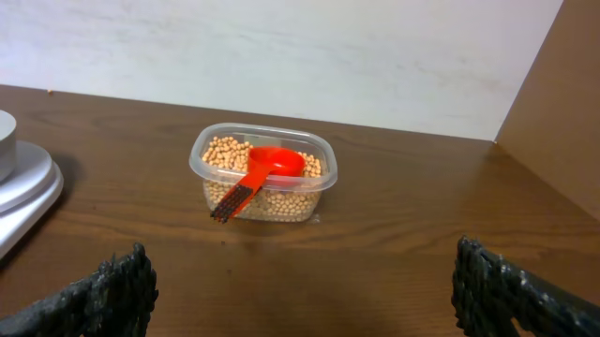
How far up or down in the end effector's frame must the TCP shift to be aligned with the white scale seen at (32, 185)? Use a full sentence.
For the arm to point straight at the white scale seen at (32, 185), its up/down shift in the tool frame is 6.6cm down.

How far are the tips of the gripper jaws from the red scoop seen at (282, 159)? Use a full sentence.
The gap between the jaw tips and the red scoop seen at (282, 159) is about 26.6cm.

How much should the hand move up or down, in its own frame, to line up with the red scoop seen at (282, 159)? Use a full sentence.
The up/down move of the end effector in its own frame that lines it up with the red scoop seen at (282, 159) is 6.9cm down.

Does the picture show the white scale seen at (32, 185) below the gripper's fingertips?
No.

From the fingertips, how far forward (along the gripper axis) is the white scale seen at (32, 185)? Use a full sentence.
The approach-axis offset between the TCP and the white scale seen at (32, 185) is 18.2cm.

